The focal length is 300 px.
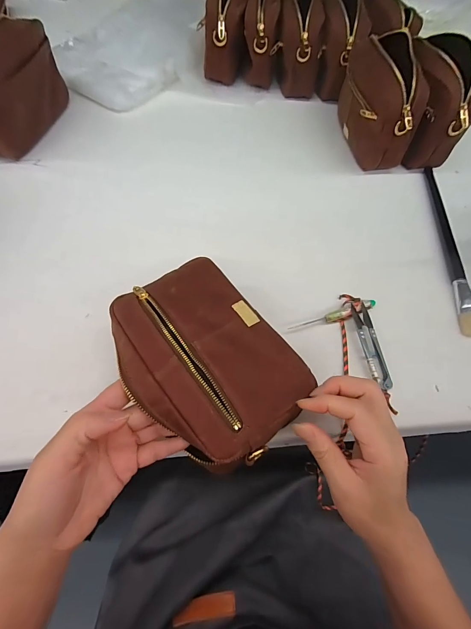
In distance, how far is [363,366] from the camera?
1.097 ft

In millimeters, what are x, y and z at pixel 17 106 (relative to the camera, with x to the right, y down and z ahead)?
(-323, -308, 450)

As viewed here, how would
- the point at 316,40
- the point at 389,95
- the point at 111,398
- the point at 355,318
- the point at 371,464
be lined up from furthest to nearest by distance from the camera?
the point at 316,40 > the point at 389,95 > the point at 355,318 > the point at 111,398 > the point at 371,464

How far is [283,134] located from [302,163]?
73 millimetres

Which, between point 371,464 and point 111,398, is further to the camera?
point 111,398

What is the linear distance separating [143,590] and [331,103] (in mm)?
830

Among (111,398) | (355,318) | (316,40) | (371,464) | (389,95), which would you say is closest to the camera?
(371,464)

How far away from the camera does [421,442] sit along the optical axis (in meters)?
0.471

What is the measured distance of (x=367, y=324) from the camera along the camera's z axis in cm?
35.3

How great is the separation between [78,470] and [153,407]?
0.062 meters

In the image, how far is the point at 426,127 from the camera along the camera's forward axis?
17.89 inches

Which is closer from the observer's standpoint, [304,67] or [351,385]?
[351,385]

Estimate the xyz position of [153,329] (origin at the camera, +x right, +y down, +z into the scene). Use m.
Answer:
(-0.071, 0.013, 0.261)

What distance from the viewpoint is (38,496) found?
188 mm

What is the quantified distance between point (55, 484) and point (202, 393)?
4.28 inches

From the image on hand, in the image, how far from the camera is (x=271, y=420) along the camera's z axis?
0.799 ft

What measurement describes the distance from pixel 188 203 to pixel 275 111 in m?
0.264

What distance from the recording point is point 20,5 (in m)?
0.779

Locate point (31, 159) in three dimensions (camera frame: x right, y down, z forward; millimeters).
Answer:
(-324, -247, 484)

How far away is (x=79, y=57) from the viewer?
57.2 centimetres

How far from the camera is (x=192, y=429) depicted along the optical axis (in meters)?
0.231

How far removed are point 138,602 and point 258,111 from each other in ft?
2.524

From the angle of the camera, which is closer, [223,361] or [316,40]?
[223,361]
